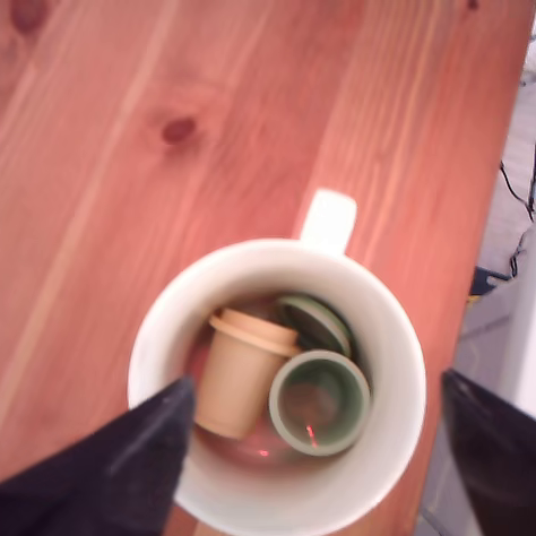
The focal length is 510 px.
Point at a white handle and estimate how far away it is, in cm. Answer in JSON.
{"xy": [330, 217], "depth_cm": 16.8}
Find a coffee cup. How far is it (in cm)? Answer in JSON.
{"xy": [295, 500], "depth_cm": 15.5}
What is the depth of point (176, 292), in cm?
14.2
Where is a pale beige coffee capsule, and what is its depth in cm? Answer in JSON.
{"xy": [250, 349], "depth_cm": 18.2}
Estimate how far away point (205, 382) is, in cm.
19.3
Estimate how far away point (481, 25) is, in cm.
26.5
